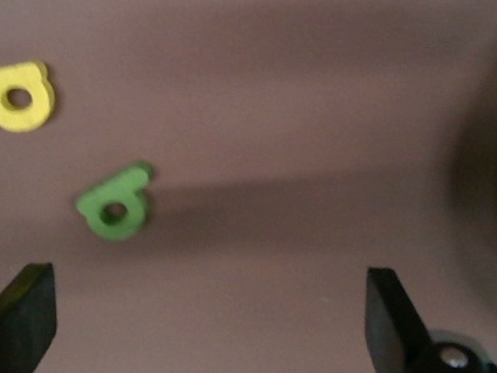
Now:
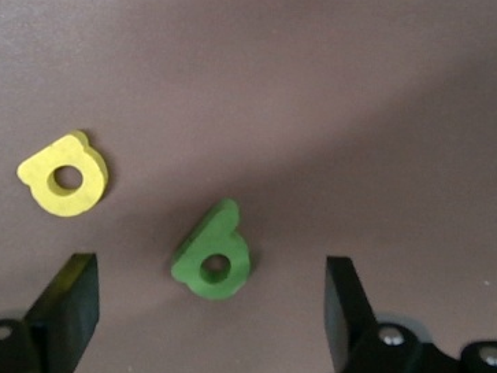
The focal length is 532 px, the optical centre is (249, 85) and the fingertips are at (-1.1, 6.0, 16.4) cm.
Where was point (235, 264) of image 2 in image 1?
[131, 216]
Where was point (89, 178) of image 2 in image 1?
[37, 106]
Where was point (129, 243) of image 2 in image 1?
[51, 168]
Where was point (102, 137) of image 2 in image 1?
[59, 75]
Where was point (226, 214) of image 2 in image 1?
[138, 173]
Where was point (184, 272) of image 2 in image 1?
[86, 207]
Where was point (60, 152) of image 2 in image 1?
[21, 76]
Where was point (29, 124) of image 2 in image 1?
[2, 42]
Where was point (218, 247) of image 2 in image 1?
[122, 197]
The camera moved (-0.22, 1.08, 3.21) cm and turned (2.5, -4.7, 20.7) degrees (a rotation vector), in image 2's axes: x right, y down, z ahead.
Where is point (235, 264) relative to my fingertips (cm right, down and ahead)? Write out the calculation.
Same point in image 1: (131, 216)
Lens distortion: small
With the camera's turn undone = (131, 216) rotated by (-2.5, 4.7, -20.7) degrees = (232, 265)
Parallax in x = 232 - 235 = -3 px, too small to triangulate
Depth by eye ≈ 18.4 cm
Right of the camera = (x - centre x) × depth / focal length = (235 - 249) × 18.4 / 532 = -0.5 cm
Down from the camera = (y - centre y) × depth / focal length = (264 - 85) × 18.4 / 532 = 6.2 cm
Offset = (right, down, depth) - fingertips = (-0.5, 6.2, 18.4) - (-1.1, 6.0, 16.4) = (0.6, 0.2, 2.0) cm
If I closed now, would that point be between the fingertips? no
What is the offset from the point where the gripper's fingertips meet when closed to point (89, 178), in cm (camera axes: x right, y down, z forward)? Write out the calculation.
Same point in image 1: (37, 106)
Lens distortion: small
With the camera's turn undone = (37, 106) rotated by (-2.5, 4.7, -20.7) degrees = (109, 192)
Parallax in x = 109 - 89 = 20 px
Pixels from centre = 109 - 249 = -140 px
Depth = (focal length × move right - pixels from centre × move ahead) / parallax = (532 × (-0.22) - (-140) × 3.21) / 20 = (-117.04 - (-449.4)) / 20 = 332.36 / 20 = 16.6 cm
Right of the camera = (x - centre x) × depth / focal length = (89 - 249) × 16.6 / 532 = -5.0 cm
Down from the camera = (y - centre y) × depth / focal length = (178 - 85) × 16.6 / 532 = 2.9 cm
Offset = (right, down, depth) - fingertips = (-5.0, 2.9, 16.6) - (-1.1, 6.0, 16.4) = (-3.9, -3.1, 0.2) cm
If I closed now, would that point be between the fingertips? no
